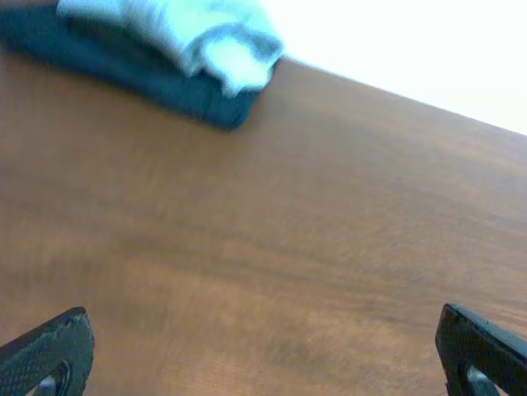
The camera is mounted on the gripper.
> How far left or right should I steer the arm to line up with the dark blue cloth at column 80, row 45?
The off-center distance of the dark blue cloth at column 80, row 45 from the gripper centerline is 18.1 centimeters to the left.
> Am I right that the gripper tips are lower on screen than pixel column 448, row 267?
Yes.
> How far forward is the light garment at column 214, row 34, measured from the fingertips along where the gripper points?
Ignoring sideways offset, the light garment at column 214, row 34 is ahead of the fingertips along the gripper's axis by 28.9 centimeters.
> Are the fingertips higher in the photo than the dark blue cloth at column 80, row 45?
No.
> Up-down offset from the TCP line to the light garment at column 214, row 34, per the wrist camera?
Aligning the fingers with the light garment at column 214, row 34, as seen in the wrist camera, takes a vertical move of 6.4 centimeters up.
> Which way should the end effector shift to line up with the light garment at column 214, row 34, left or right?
In this image, the light garment at column 214, row 34 sits on the gripper's left.
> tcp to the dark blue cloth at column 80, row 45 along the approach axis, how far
The fingertips would draw even with the dark blue cloth at column 80, row 45 after a forward move of 30.0 centimeters.
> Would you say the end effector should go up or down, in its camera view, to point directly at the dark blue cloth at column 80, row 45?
To be aimed dead at the dark blue cloth at column 80, row 45, I should move in my camera view up.
